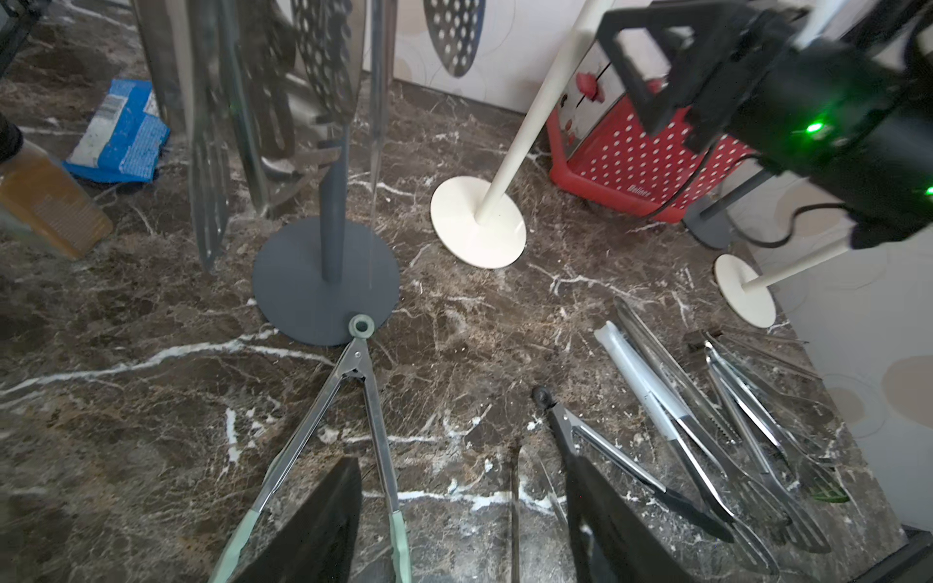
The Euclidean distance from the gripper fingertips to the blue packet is 16.5 inches.
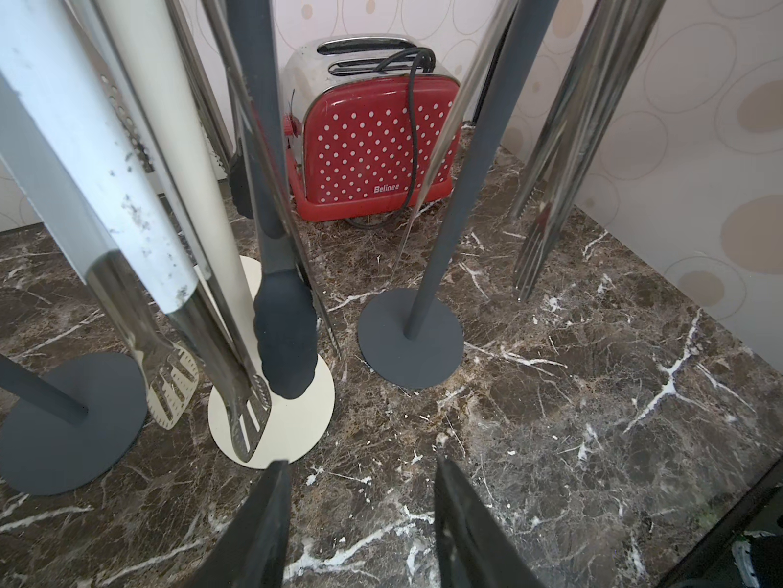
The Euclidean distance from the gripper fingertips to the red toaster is 16.8 inches.
